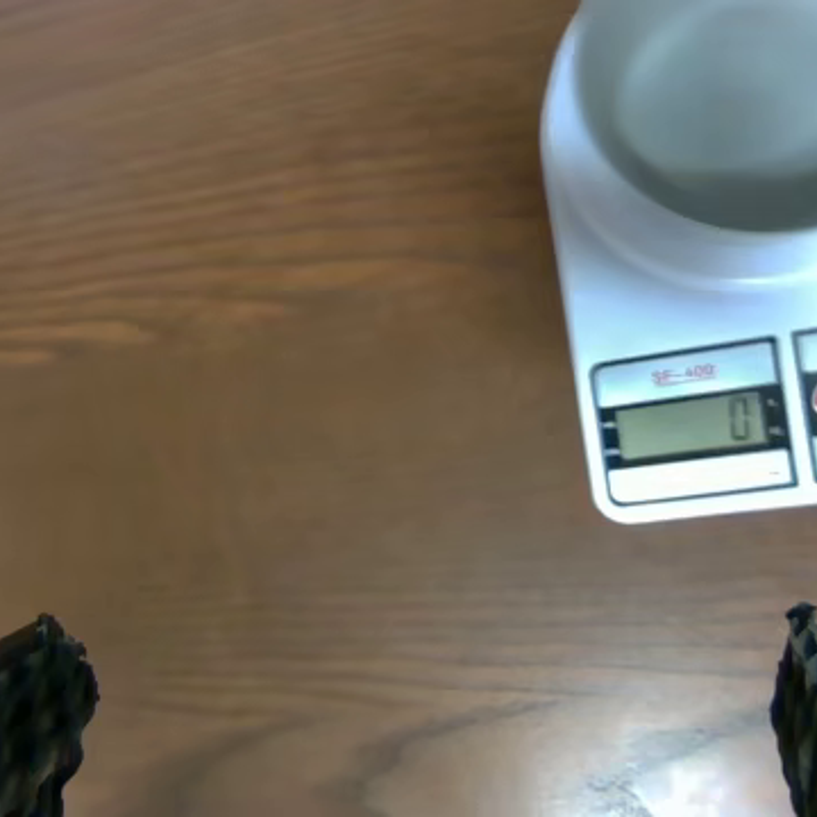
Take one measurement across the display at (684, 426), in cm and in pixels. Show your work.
Real size ≈ 5.2 cm
Opposite edges: (620, 434), (764, 417)
Size in pixels = sqrt((764 - 620)^2 + (434 - 417)^2) = 145 px
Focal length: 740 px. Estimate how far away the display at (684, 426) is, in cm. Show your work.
Depth = focal length * real size / size in pixels = 740 * 5.2 / 145 = 26.5 cm
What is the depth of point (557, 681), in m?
0.29
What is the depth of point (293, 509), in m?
0.33
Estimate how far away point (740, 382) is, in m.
0.27
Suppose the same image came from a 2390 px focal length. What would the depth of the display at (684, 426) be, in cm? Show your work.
Depth = focal length * real size / size in pixels = 2390 * 5.2 / 145 = 85.7 cm
